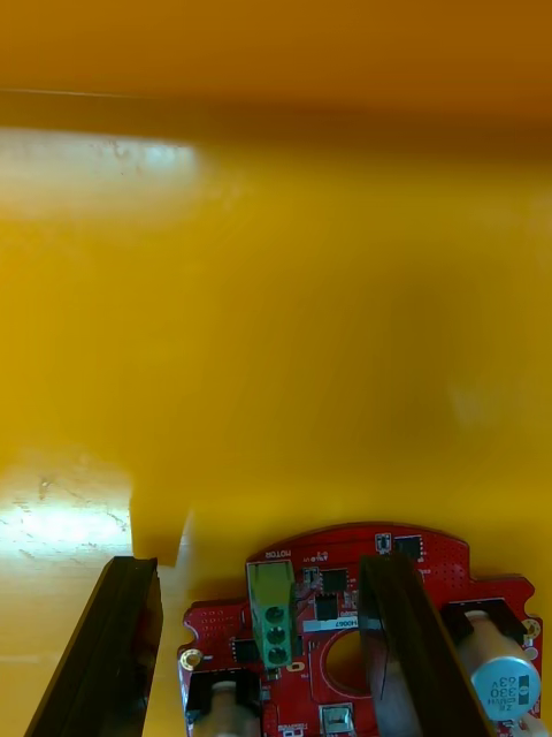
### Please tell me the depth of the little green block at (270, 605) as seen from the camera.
roughly 96 mm

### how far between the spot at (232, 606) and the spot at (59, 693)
roughly 48 mm

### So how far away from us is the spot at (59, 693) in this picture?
roughly 69 mm

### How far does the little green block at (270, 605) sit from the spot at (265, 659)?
roughly 12 mm

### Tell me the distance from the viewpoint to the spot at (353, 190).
roughly 84 mm

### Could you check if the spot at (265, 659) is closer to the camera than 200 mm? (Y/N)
Y

